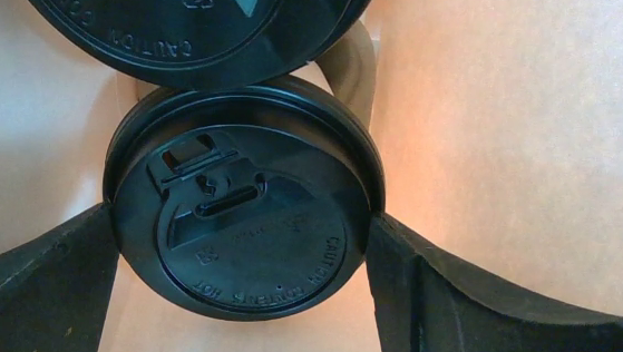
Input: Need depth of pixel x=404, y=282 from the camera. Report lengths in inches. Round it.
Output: 4 inches or so.
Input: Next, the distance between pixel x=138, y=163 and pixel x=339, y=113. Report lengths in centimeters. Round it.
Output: Around 6 centimeters.
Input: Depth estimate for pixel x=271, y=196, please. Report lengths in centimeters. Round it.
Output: About 13 centimeters from the camera.
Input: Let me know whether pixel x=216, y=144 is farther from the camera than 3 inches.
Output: yes
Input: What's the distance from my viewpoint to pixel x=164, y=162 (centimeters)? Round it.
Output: Pixel x=164, y=162 sits about 12 centimeters away.
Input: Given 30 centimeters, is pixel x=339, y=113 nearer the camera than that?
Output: yes
